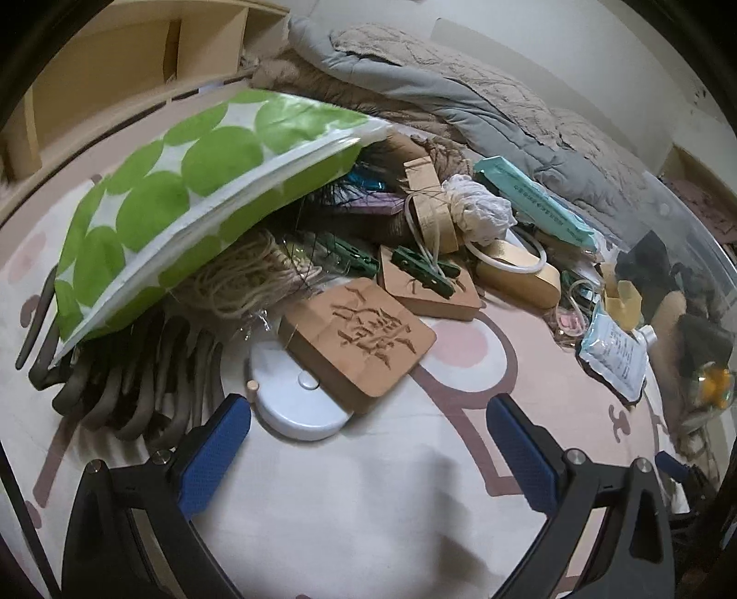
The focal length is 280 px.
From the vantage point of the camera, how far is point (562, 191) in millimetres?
600

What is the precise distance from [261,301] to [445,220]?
134mm

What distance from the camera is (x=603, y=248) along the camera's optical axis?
396mm

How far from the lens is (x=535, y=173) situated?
586 millimetres

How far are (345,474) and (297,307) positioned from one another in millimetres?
83

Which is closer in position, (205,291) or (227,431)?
(227,431)

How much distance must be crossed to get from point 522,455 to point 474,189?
202 mm

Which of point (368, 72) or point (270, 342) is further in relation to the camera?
point (368, 72)

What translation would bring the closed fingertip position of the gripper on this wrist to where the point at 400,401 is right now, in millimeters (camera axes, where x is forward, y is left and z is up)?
(16, -19, -11)

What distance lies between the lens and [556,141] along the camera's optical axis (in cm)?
55.7

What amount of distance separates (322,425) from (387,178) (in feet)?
0.740

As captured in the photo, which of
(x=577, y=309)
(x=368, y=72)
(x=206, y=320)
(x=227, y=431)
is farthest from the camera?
(x=368, y=72)

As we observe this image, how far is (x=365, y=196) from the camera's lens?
20.9 centimetres

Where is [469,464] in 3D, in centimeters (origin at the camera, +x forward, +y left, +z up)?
(12.9, -5.5, -7.9)

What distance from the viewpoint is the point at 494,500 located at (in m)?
0.117

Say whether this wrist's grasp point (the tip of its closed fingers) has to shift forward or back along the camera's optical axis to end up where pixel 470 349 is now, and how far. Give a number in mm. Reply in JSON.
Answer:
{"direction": "forward", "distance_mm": 51}

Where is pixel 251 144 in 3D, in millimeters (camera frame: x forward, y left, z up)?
(70, 35, 52)

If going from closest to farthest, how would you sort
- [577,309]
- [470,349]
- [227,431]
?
1. [227,431]
2. [470,349]
3. [577,309]

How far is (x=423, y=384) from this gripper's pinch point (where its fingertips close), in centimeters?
4.2

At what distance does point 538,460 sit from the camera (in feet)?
0.216

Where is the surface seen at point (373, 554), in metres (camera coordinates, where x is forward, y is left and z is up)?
(0.090, -0.003, -0.102)

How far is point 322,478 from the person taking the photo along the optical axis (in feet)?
0.362

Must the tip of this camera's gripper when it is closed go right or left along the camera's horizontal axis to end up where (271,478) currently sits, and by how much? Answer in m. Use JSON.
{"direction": "left", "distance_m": 0.041}

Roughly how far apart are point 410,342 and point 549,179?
75.0cm

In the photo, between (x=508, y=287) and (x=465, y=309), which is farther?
(x=508, y=287)

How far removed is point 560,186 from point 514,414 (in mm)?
805

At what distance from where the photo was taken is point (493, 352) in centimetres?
18.4
